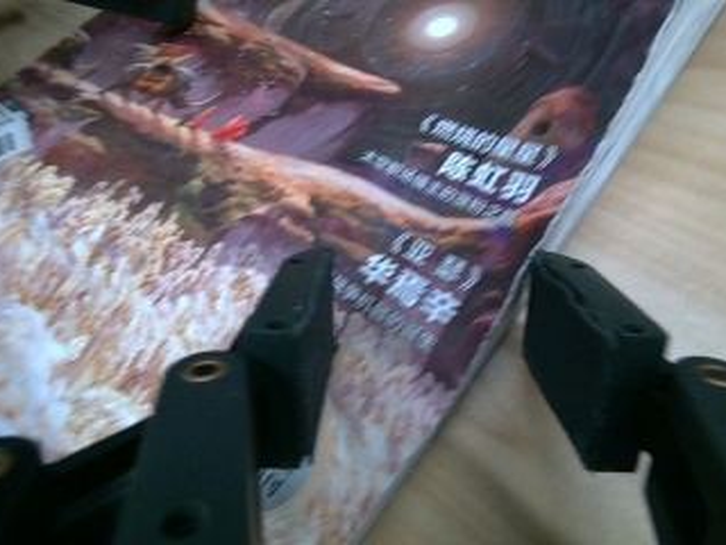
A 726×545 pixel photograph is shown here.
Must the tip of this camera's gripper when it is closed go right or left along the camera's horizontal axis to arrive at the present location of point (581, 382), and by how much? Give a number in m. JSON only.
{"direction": "right", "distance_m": 0.018}

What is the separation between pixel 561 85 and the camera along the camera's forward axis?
126 millimetres

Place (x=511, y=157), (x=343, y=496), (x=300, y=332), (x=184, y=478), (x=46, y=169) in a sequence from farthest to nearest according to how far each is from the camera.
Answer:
(x=46, y=169) > (x=511, y=157) > (x=343, y=496) > (x=300, y=332) > (x=184, y=478)

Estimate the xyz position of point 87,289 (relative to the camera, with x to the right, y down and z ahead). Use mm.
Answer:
(-73, 5, 135)

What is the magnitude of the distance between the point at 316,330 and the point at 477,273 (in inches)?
1.85

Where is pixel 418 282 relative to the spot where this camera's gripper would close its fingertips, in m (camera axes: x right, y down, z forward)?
(-0.002, -0.004, 0.003)

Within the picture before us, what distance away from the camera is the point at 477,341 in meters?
0.106

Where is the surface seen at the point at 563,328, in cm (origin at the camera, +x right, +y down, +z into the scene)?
(3.3, 0.9, 7.8)

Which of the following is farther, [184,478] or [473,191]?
[473,191]

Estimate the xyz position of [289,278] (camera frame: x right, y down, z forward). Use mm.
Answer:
(-13, 1, 88)

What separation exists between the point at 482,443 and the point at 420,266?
4.2cm

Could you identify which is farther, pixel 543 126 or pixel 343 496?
pixel 543 126

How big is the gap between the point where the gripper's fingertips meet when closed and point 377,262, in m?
0.017

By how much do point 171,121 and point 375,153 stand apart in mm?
68

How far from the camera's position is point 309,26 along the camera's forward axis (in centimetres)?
16.4

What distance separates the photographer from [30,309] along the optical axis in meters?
0.135

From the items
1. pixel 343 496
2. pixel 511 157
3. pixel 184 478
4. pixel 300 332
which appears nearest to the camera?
pixel 184 478

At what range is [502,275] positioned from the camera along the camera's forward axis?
11.0 centimetres

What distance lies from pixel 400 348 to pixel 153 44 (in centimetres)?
14.2

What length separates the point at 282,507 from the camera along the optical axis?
0.103 metres

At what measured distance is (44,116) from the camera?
0.168 meters

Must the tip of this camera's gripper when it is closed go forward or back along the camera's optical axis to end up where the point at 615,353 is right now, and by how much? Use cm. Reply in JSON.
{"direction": "back", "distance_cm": 4.6}

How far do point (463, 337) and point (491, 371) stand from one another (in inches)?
0.43

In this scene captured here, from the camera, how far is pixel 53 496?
0.062 m

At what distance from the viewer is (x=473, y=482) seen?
0.328ft

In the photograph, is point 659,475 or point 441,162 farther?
point 441,162

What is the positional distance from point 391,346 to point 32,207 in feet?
0.383
